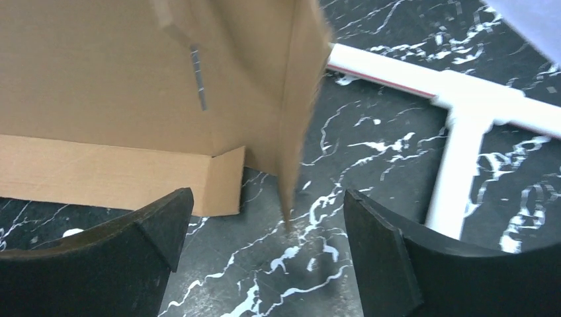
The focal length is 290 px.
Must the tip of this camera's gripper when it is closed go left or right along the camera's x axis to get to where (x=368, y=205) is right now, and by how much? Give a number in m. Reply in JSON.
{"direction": "right", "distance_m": 0.043}

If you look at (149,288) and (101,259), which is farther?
(149,288)

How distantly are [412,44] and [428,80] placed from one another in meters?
0.07

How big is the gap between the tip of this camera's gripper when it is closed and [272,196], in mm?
116

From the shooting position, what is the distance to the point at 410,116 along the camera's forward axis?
284mm

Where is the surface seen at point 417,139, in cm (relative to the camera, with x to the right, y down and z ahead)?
(13.1, -2.2, 27.6)

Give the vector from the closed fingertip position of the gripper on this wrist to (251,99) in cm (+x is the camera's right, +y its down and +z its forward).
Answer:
(-1.3, -6.0, 4.6)

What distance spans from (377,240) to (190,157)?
219 mm

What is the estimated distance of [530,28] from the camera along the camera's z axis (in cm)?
30.4

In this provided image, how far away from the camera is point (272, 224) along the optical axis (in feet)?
0.84

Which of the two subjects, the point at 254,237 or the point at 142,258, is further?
the point at 254,237

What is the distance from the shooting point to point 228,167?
249 millimetres

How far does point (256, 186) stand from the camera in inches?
10.53

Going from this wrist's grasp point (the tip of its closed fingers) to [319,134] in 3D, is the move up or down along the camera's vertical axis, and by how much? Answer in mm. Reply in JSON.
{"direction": "up", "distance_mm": 44}

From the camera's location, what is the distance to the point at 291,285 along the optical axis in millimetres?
239

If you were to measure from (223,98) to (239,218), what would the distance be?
111mm

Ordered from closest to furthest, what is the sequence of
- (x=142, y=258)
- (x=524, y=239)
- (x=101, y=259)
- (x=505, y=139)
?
(x=101, y=259) → (x=142, y=258) → (x=524, y=239) → (x=505, y=139)

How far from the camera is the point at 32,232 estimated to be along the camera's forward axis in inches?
10.30

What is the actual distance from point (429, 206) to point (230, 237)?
0.18 m

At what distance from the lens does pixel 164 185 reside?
27.1 centimetres

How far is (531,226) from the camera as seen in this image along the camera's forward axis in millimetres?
247

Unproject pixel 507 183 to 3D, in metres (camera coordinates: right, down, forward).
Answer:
(0.207, 0.021, 0.259)

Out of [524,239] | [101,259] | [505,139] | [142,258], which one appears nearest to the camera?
[101,259]

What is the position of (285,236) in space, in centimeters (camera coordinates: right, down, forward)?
(0.4, 6.6, 25.2)

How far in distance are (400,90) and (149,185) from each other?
0.27 metres

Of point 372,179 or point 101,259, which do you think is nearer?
point 101,259

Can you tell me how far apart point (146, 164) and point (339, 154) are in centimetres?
18.7
